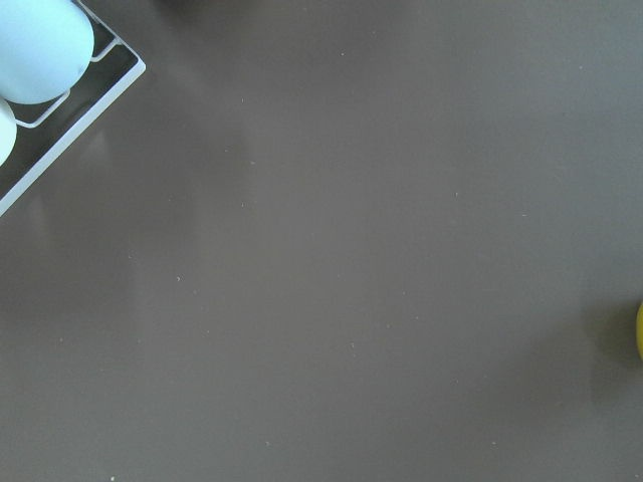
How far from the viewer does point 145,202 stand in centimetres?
37.2

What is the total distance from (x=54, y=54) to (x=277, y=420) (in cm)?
29.6

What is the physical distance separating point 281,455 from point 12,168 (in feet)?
1.012

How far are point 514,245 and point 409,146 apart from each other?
0.120 meters

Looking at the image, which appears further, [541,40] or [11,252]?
[541,40]

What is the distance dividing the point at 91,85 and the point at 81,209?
97 mm

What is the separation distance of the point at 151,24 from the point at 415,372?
1.157ft

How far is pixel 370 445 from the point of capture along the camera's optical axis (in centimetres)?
37.3

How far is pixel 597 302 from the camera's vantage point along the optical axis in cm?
38.7

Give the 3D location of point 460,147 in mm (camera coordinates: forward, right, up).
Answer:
(386, 114, 80)

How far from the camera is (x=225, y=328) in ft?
1.219

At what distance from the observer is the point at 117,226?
0.370 m

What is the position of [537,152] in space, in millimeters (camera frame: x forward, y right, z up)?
(389, 179, 76)

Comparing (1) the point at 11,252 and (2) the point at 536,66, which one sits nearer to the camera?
(1) the point at 11,252

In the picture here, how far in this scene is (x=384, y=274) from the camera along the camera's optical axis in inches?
14.92

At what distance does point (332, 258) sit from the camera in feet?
1.238

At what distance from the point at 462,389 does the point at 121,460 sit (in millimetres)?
276

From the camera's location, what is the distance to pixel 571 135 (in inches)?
15.39

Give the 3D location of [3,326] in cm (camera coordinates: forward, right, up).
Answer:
(36.4, -24.9, -6.5)

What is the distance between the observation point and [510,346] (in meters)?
0.382
